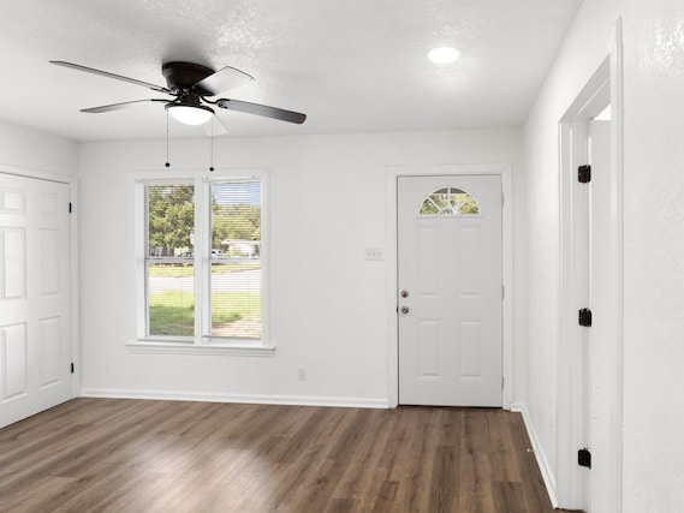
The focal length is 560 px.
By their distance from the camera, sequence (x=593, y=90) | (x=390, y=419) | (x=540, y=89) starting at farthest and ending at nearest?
(x=390, y=419) > (x=540, y=89) > (x=593, y=90)

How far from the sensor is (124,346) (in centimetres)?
537

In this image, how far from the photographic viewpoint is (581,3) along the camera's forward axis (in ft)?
7.49

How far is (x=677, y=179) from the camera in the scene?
4.17ft

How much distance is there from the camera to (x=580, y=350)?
9.22 ft

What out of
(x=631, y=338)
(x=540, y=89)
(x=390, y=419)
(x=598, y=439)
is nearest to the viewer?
(x=631, y=338)

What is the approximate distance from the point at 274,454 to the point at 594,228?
2492mm

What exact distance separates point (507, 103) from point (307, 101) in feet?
4.64

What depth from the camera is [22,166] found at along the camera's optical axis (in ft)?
15.4

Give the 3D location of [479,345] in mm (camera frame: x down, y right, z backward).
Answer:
(770, 1187, -4835)

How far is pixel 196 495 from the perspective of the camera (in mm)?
3178

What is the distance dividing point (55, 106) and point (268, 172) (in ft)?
5.77

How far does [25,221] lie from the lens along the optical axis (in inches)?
187

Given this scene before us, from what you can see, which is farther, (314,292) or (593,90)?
(314,292)

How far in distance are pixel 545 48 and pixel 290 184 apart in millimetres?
2729

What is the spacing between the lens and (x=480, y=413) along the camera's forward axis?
185 inches

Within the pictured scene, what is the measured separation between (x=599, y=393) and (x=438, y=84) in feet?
6.59

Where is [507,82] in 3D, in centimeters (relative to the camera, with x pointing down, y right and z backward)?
(-107, 102, -342)

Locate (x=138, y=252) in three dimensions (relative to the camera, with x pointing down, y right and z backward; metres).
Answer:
(-0.03, -1.94, -5.41)

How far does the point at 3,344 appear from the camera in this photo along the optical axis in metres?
4.53

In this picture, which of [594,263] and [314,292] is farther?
[314,292]

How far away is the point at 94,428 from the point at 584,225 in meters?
3.88

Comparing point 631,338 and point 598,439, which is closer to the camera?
point 631,338
